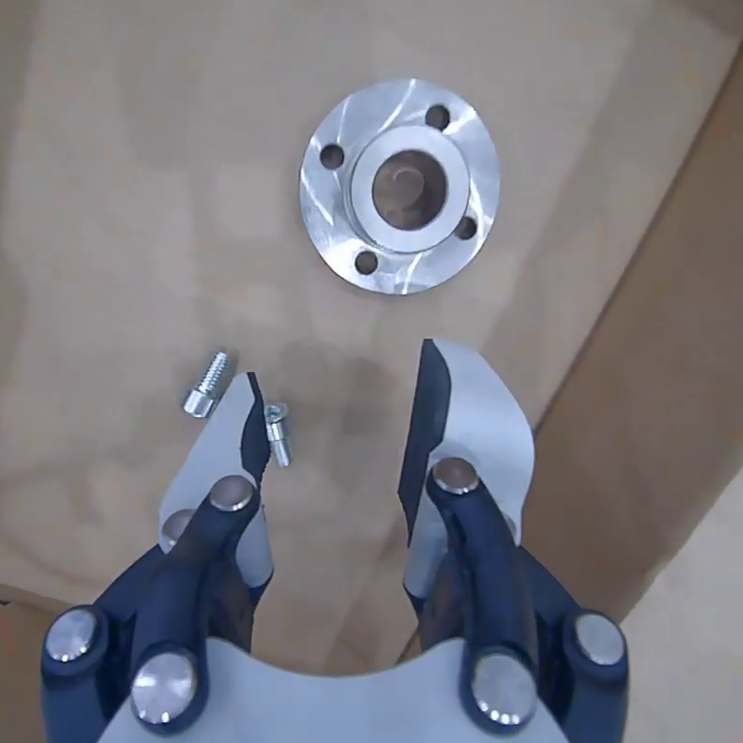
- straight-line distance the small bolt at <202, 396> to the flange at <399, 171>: 9 cm
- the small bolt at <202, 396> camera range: 14 cm
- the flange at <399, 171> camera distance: 13 cm
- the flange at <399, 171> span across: 6 cm
